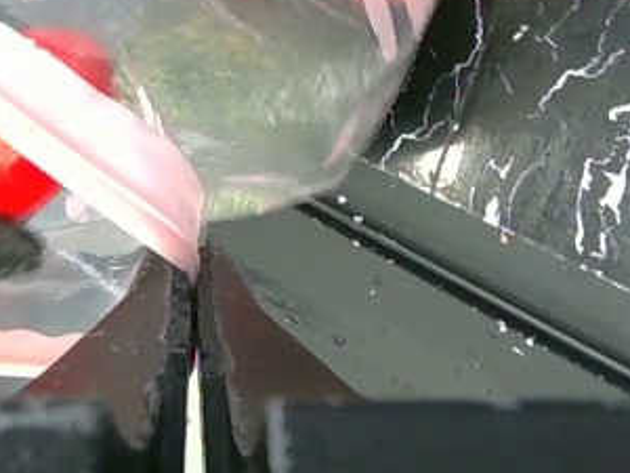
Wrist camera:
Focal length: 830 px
Tell me the distance between the camera and the spot at pixel (74, 167). In millimetres, please.
Answer:
About 127 mm.
What depth would a depth sensor at the camera report for the spot at pixel (486, 465) (millimetres)?
Answer:
34 mm.
What distance is the spot at pixel (551, 158) from the camera at (millimetres)?
Answer:
Maybe 393 mm.
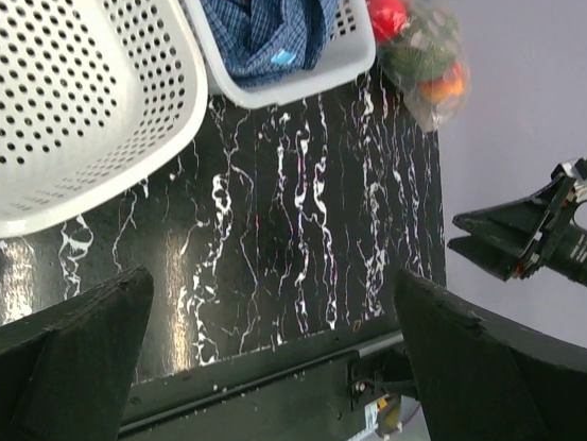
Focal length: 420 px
Tell me the distance between the camera and the spot at pixel (400, 34). In millimetres, please.
Answer:
About 654 mm.
What depth would a depth sensor at the camera report for the spot at pixel (463, 332) (millimetres)?
Answer:
95 mm.
What distance is the spot at pixel (285, 170) from the camera at (millimetres)?
Answer:
Maybe 538 mm.
